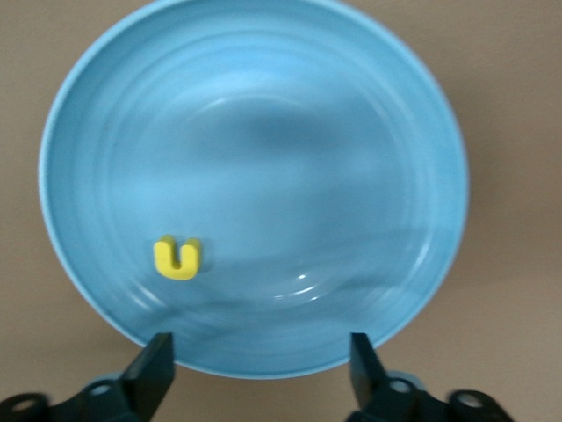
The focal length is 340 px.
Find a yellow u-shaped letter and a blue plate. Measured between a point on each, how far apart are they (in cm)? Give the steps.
Yellow u-shaped letter: pixel (177, 257), depth ≈ 18.6 cm
Blue plate: pixel (421, 106), depth ≈ 14.5 cm
Offset in the image plane ≈ 13.6 cm
Depth offset = 18.6 − 14.5 = 4.1 cm
Straight-line distance = √(offset in the image plane² + depth offset²) = √(13.6² + 4.1²) = 14.2 cm
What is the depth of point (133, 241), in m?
0.18
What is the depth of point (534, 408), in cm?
25.1
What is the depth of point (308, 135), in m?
0.16
